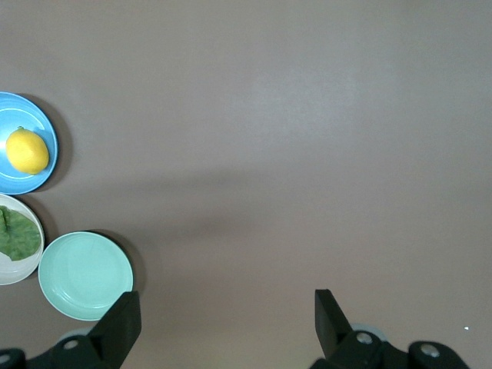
> The lemon at x=26, y=149 width?
a. 4.3 centimeters
b. 2.6 centimeters
c. 6.9 centimeters
c. 6.9 centimeters
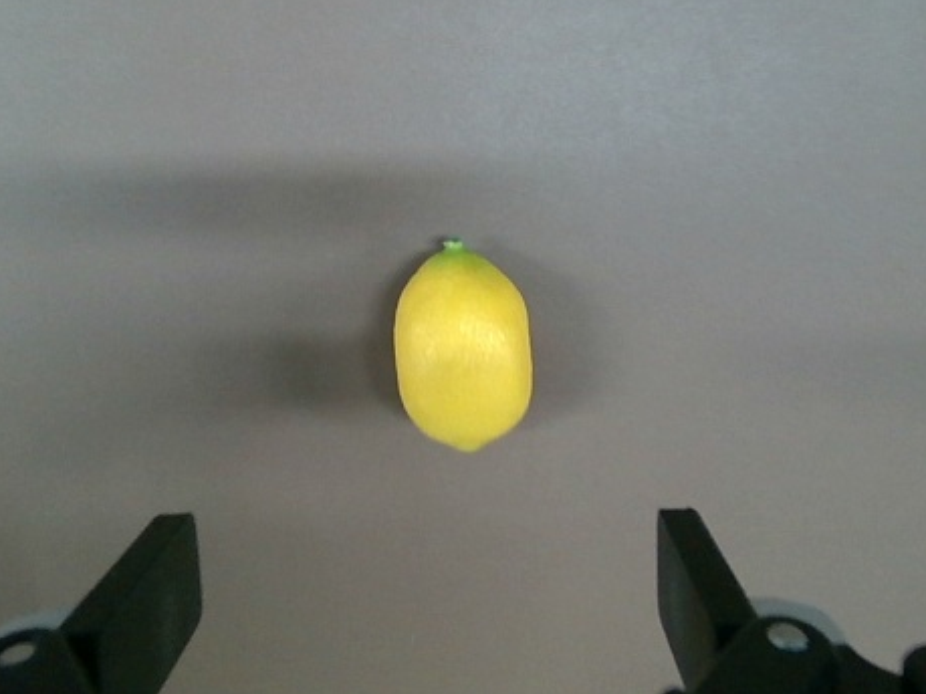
> The yellow fruit at x=465, y=370 width?
a. 1.7 centimeters
b. 5.6 centimeters
c. 3.7 centimeters
d. 2.5 centimeters
b. 5.6 centimeters
